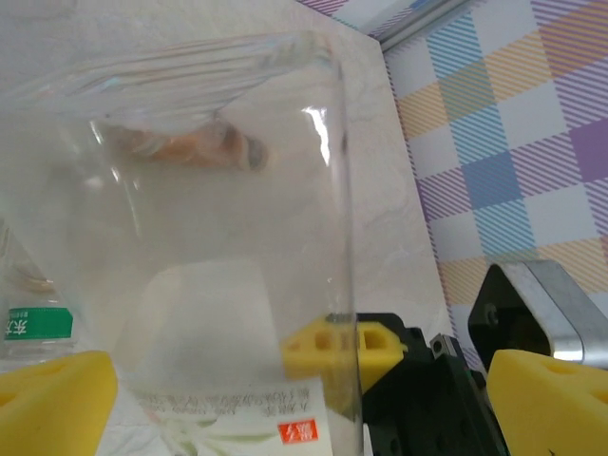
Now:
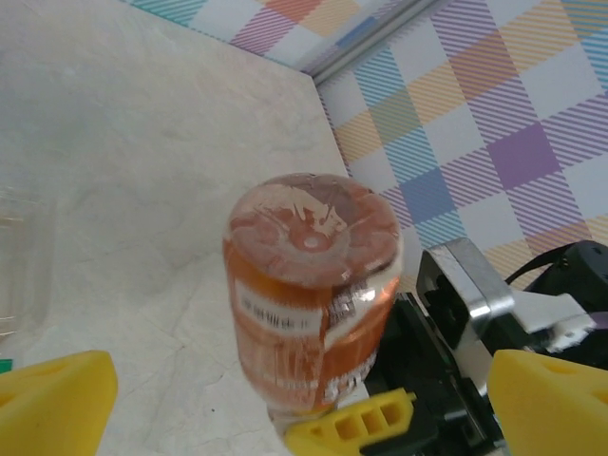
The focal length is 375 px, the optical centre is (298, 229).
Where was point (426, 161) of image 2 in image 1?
[495, 142]
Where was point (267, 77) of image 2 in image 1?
[333, 40]
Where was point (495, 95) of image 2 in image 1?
[590, 73]
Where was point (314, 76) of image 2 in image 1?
[382, 41]
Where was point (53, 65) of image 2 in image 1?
[123, 15]
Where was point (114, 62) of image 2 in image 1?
[181, 15]
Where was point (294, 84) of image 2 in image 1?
[360, 48]
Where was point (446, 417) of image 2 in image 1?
moved
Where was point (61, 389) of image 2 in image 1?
on the gripper
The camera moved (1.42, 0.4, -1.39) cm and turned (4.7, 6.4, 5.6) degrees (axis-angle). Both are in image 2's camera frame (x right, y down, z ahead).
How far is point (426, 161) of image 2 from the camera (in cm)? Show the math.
Same point in image 1: (495, 142)
Lens distortion: small
With the camera's turn undone = (495, 142) rotated by (-4.7, -6.4, -5.6) degrees = (434, 162)
Parallax in x = 434 - 426 = 8 px, too small to triangulate
Depth: about 72.6 cm
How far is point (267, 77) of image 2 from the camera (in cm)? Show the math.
Same point in image 1: (333, 40)
Lens distortion: small
With the camera's turn undone = (333, 40) rotated by (-4.7, -6.4, -5.6) degrees = (274, 77)
Parallax in x = 274 - 267 = 7 px, too small to triangulate
Depth: about 66.5 cm
